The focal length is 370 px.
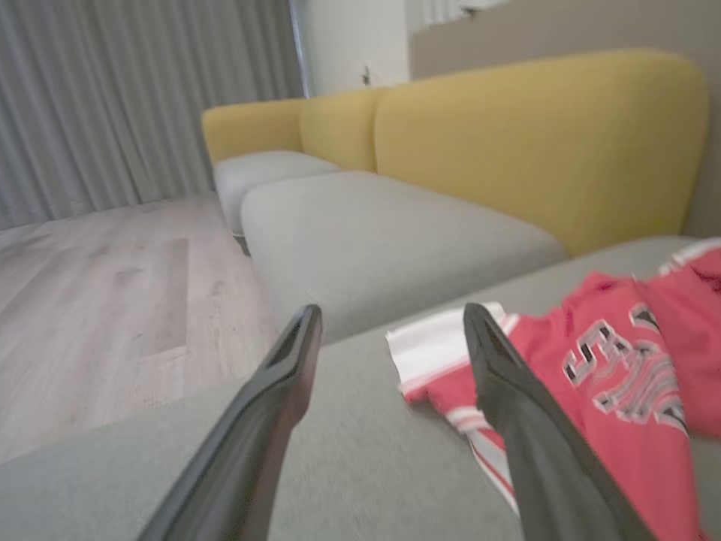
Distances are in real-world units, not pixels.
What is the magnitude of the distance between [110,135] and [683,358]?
144.98 inches

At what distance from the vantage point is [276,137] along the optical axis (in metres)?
2.618

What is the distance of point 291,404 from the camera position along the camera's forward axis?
79 millimetres

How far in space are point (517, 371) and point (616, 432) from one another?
0.197 m

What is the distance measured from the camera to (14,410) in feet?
3.080

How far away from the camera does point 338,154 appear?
79.28 inches

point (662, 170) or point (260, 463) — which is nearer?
point (260, 463)

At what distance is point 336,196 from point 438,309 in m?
0.679

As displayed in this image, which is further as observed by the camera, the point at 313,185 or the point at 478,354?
the point at 313,185

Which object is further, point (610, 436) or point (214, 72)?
point (214, 72)

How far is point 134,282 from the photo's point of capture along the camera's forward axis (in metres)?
1.637

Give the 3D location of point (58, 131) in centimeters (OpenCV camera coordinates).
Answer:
(-225.7, -103.7, 286.0)

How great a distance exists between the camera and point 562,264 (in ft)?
1.812

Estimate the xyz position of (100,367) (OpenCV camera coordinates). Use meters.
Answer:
(-0.745, 0.277, 1.076)

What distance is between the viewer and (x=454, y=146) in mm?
1089

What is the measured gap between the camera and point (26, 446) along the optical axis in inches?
32.20

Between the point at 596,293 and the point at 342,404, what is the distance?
28.4 centimetres

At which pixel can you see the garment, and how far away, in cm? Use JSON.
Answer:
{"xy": [622, 375], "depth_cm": 24.5}
